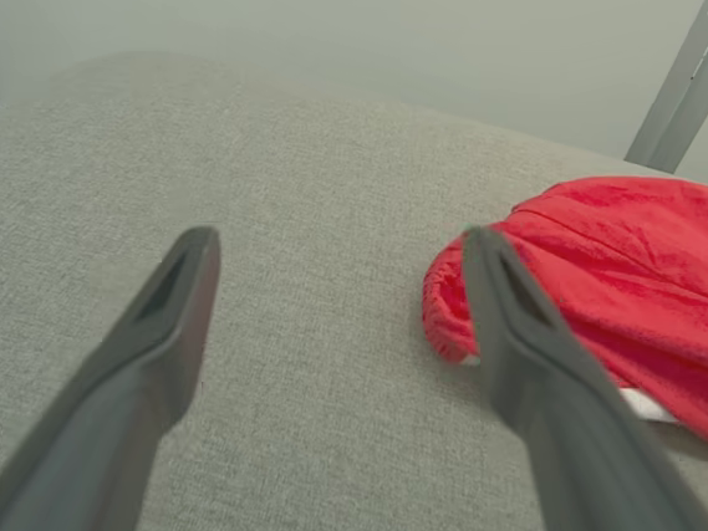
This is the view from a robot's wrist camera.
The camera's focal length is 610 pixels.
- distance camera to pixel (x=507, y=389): 3.4 inches
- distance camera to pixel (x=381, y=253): 13.0 inches
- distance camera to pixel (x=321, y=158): 15.6 inches
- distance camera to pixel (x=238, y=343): 10.3 inches
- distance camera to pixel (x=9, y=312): 9.8 inches
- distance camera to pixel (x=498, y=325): 3.4 inches
